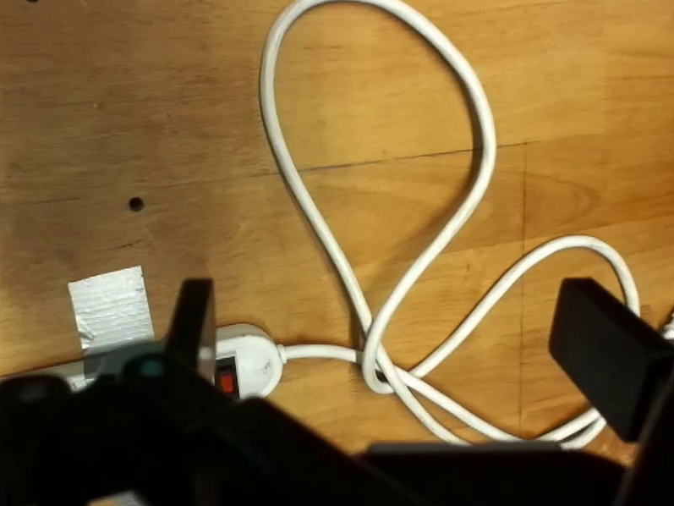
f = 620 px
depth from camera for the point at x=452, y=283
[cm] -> approx. 47.8 centimeters
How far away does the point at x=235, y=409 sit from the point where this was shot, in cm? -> approx. 9.2 centimeters
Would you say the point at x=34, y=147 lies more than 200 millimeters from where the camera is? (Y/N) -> Y
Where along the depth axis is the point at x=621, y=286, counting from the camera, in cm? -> approx. 53.1 centimeters
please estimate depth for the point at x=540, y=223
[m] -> approx. 0.495 meters
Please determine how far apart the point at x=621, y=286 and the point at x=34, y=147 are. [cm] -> approx. 45.7 centimeters
